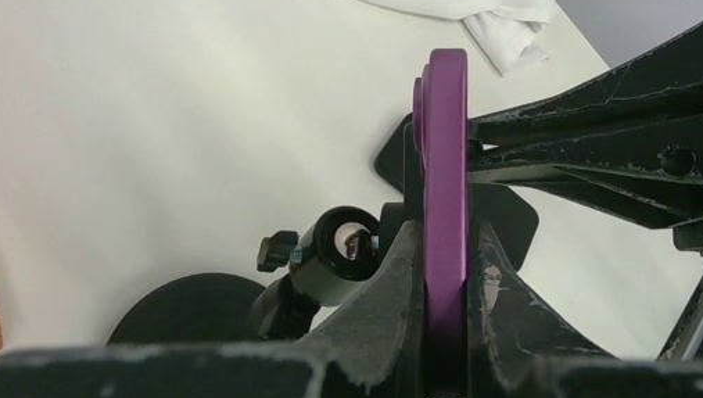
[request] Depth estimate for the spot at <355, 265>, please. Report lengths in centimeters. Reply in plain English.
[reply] Approximately 23.3 cm.
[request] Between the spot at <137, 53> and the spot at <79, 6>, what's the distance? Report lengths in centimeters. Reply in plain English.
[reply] About 4.7 cm.
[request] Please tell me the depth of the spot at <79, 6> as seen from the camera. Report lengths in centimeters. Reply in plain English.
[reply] It's roughly 42.4 cm from the lens.
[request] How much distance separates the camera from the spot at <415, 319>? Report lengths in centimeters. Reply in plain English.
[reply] 8.9 cm or so.
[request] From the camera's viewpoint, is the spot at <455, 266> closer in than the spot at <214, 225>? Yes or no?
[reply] yes
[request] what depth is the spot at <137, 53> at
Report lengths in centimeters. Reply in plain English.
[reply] Roughly 42.6 cm from the viewpoint.
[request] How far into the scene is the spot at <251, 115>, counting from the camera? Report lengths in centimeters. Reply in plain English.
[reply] Close to 44.1 cm.
